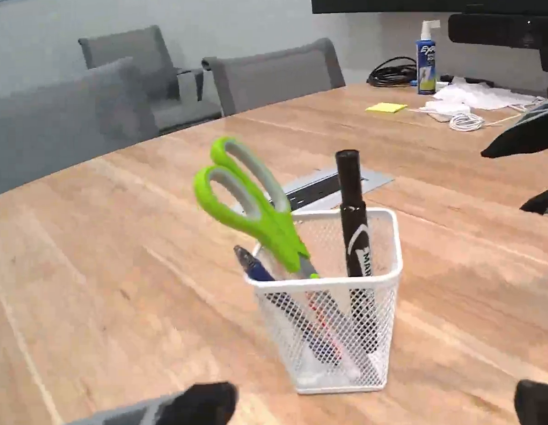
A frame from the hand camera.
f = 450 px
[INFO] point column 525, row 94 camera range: 1.101m
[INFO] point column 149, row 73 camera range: 2.591m
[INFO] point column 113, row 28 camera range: 2.570m
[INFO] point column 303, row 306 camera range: 0.265m
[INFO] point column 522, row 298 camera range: 0.370m
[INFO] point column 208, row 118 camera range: 2.422m
